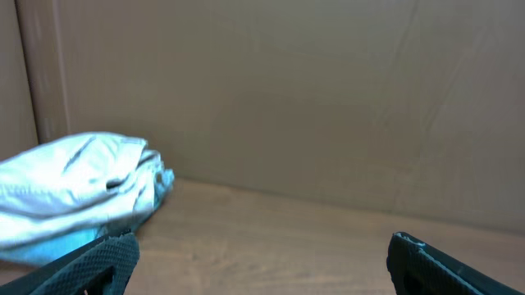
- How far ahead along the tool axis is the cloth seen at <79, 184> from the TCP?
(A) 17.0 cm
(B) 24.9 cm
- B
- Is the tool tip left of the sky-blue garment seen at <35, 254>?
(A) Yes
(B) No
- B
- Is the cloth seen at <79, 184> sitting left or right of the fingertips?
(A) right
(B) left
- B
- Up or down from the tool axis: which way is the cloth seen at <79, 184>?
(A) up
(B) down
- B
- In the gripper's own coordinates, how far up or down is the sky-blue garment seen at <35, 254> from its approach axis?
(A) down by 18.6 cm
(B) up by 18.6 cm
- A
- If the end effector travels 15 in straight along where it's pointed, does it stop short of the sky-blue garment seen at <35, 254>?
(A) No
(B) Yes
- A
